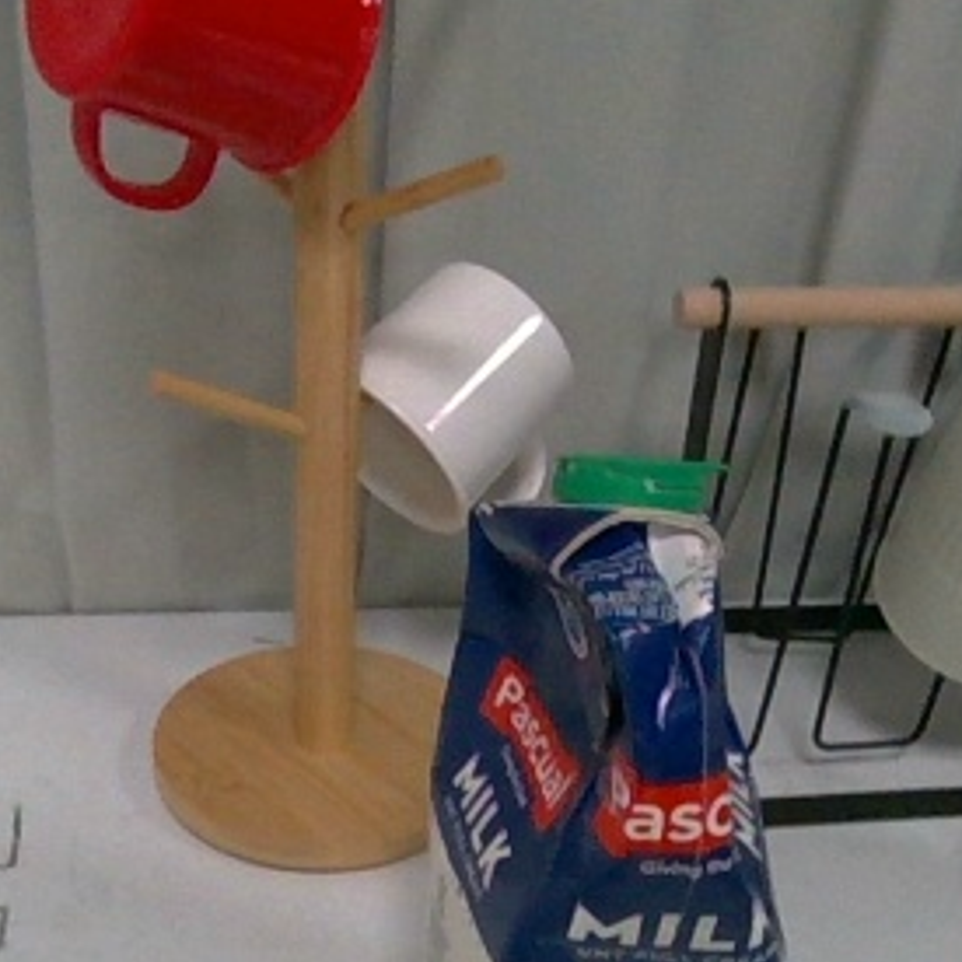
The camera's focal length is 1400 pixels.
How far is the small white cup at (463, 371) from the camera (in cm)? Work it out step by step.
Actual size ~ 9.0 cm
Endpoints: (427, 526), (488, 271)
Size in pixels = sqrt((488 - 427)**2 + (526 - 271)**2) = 262 px
Distance from the camera = focal length * actual size / size in pixels = 1400 * 9.0 / 262 = 48.1 cm
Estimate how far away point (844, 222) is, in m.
0.52
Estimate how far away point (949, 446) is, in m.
0.44
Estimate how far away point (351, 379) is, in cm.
43.9
